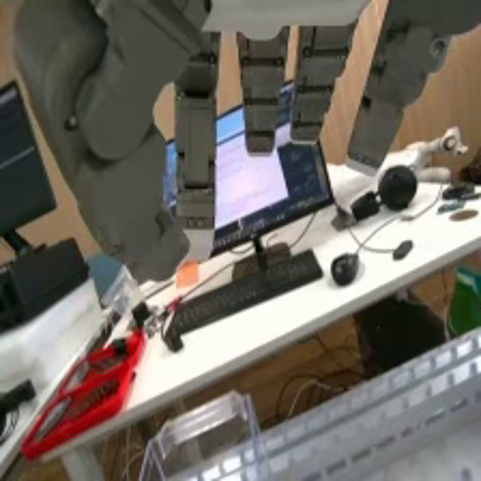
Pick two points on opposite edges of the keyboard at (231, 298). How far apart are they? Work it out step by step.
Physical span ~ 42.7 cm
Edges: (171, 323), (316, 263)
Apparent span = sqrt((316 - 171)**2 + (323 - 263)**2) = 157 px
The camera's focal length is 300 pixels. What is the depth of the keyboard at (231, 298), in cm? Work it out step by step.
Depth = focal length * physical span / apparent span = 300 * 42.7 / 157 = 81.6 cm
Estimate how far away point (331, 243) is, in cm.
92.0
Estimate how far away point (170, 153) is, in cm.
97.0
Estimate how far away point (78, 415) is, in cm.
61.6
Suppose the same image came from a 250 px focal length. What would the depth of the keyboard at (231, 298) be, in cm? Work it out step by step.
Depth = focal length * physical span / apparent span = 250 * 42.7 / 157 = 68.0 cm
